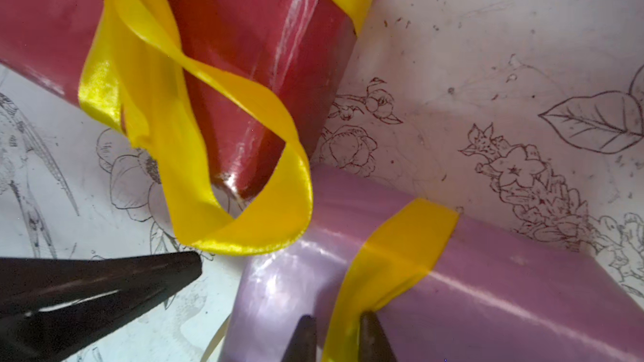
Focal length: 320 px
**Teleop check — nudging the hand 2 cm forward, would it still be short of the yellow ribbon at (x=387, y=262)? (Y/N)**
N.

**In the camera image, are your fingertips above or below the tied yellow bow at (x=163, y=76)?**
Below.

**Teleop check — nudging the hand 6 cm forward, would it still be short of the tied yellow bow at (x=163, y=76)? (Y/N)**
N.

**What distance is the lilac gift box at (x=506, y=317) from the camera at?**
8.6 cm.

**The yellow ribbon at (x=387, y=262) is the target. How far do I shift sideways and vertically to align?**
1.4 cm right, then 2.0 cm up.

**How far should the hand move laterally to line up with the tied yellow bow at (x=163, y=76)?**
5.1 cm left.

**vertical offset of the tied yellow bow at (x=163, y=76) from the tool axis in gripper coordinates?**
6.4 cm up.

